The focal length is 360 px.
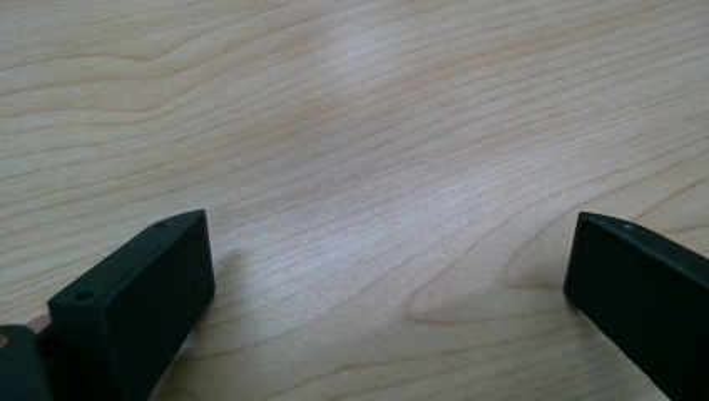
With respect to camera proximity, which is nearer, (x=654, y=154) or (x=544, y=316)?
(x=544, y=316)

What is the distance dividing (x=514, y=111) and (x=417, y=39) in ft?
0.153

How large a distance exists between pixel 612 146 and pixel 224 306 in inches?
5.07

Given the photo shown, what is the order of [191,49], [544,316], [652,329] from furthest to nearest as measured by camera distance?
[191,49] > [544,316] > [652,329]

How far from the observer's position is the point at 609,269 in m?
0.071

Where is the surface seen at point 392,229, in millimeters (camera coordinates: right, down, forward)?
(11, 8, 105)

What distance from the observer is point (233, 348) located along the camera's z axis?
0.298 feet

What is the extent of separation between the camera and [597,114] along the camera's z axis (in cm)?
12.3

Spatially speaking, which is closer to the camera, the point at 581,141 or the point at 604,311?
the point at 604,311

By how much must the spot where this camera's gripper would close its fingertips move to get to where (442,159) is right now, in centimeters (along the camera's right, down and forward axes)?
(1.8, -2.0, 0.1)

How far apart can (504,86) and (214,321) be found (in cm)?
12.0

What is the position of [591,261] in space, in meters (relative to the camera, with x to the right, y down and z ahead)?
(0.050, 0.013, 0.076)

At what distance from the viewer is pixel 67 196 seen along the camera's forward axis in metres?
0.109

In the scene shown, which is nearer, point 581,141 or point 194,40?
point 581,141

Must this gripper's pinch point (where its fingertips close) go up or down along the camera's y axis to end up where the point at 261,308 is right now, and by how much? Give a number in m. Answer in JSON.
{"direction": "down", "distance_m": 0.021}

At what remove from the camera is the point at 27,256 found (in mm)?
101

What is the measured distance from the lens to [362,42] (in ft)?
0.454

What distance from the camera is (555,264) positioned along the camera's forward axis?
3.93 inches

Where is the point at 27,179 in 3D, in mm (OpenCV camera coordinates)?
(-101, -7, 112)

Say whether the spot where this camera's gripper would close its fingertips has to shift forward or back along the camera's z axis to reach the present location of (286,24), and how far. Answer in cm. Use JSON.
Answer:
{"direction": "forward", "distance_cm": 3.0}

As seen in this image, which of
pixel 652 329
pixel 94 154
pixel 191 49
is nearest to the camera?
pixel 652 329

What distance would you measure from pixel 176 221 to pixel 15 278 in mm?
59

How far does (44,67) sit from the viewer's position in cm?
13.3

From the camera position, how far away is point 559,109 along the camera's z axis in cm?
12.4

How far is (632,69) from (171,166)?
0.544ft

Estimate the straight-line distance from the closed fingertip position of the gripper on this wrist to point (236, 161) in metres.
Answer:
0.051

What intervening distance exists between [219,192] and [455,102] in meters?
0.083
